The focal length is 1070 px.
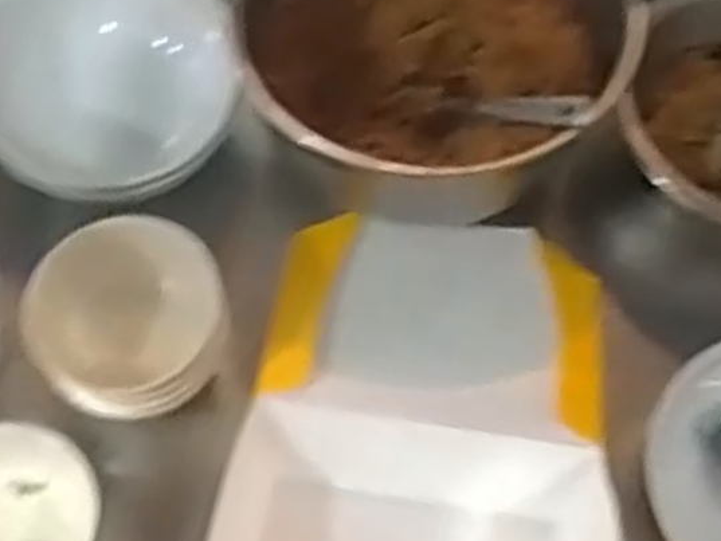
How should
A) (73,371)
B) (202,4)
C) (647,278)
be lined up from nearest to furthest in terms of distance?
(73,371), (202,4), (647,278)

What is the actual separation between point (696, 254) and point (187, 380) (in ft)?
1.22

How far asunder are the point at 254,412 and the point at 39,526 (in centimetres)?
12.8

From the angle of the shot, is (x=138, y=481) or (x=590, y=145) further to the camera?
(x=590, y=145)

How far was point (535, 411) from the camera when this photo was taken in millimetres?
547

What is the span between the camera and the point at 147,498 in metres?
0.57

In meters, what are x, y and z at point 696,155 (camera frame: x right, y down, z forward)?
(0.203, -0.070, 0.648)

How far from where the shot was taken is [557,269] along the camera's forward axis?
627mm

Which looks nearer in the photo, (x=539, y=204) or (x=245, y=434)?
(x=245, y=434)

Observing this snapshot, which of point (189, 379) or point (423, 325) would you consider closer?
point (189, 379)

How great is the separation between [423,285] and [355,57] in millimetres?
142

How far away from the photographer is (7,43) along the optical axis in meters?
0.61

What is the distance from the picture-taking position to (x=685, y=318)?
2.407 ft

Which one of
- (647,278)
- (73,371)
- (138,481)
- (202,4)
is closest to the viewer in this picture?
(73,371)

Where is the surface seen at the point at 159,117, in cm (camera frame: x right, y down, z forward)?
(-12.1, -9.2, 63.8)

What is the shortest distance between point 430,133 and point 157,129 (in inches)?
6.42

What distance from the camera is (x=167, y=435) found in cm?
57.8

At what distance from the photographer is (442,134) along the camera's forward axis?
616mm

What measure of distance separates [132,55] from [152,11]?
0.03 metres

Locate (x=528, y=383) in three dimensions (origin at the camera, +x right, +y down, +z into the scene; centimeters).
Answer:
(8.8, 5.9, 56.0)

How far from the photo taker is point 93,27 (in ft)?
2.04

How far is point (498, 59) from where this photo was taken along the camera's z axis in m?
0.63

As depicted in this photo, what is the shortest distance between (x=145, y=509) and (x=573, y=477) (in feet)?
0.74
